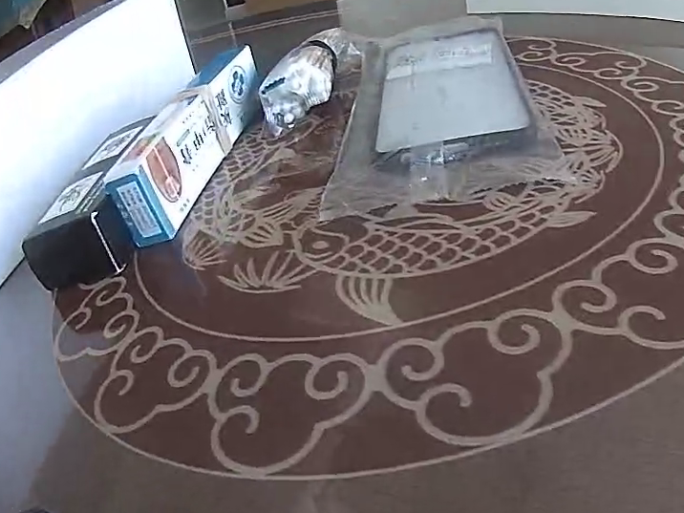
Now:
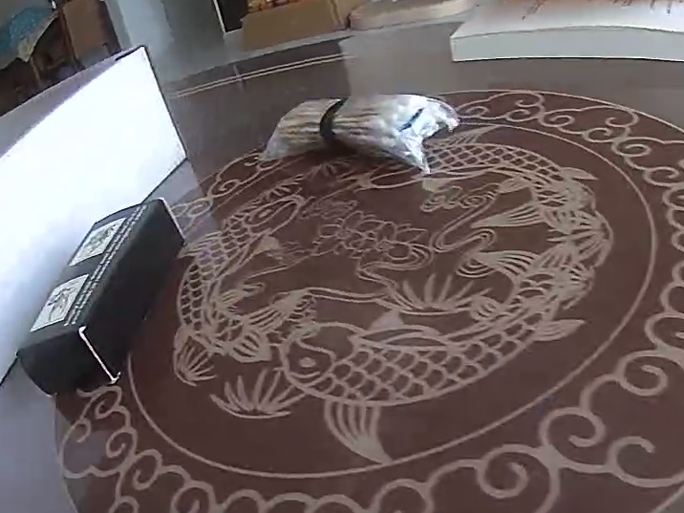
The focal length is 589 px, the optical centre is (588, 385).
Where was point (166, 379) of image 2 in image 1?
[172, 268]
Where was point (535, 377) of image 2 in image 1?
[547, 256]
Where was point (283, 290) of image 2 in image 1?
[298, 189]
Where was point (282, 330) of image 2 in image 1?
[296, 220]
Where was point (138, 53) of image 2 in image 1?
out of view
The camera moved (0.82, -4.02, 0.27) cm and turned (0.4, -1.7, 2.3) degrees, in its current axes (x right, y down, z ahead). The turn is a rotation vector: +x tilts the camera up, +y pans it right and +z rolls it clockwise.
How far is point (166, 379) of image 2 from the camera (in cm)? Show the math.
In image 1: (172, 268)
Lens distortion: too large to triangulate
Depth: about 20.7 cm
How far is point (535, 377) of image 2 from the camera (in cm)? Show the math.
In image 1: (547, 256)
Lens distortion: small
Corrected for the turn = (547, 256) rotated by (-0.4, 1.7, -2.3) degrees = (560, 262)
Shift in y = 262 - 377 = -115 px
Pixels from centre = 262 - 385 = -123 px
Depth = (focal length * move down - pixels from centre * move ahead) / shift = (589 * (-4.02) - (-123) * 0.27) / (-115) = (-2367.78 - (-33.21)) / (-115) = -2334.57 / (-115) = 20.3 cm
